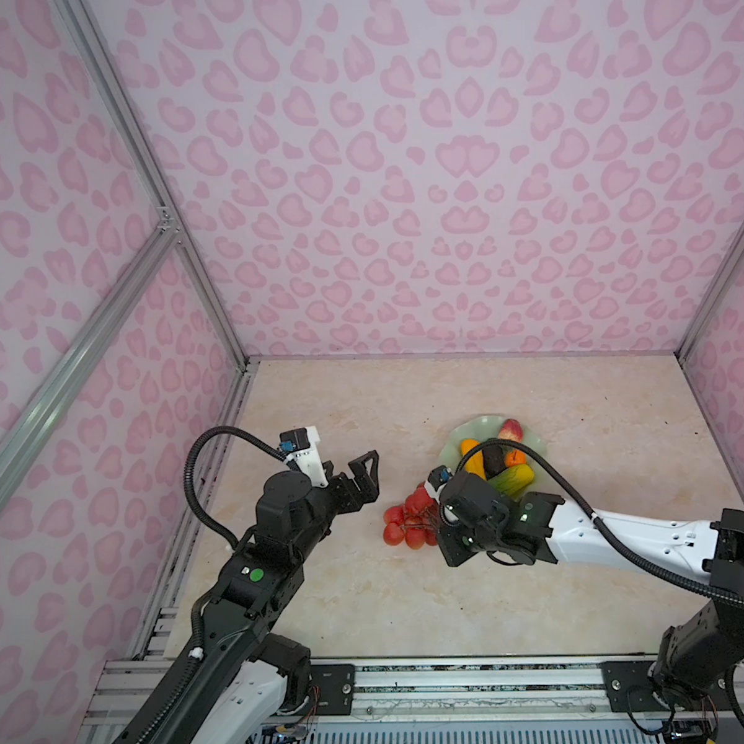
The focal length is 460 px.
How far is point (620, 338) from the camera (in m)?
1.236
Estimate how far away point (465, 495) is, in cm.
61.4
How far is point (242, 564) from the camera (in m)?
0.548
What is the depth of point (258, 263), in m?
1.056
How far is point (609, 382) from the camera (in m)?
1.191
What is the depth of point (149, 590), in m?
0.895
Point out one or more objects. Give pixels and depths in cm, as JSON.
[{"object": "aluminium frame diagonal bar", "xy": [164, 232], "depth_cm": 91.4}]
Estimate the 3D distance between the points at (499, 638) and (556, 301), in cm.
75.8
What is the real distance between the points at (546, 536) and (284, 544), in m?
0.314
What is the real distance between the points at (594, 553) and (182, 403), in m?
0.904
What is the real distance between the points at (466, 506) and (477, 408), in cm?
51.7
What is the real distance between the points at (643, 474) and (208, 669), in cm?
87.2
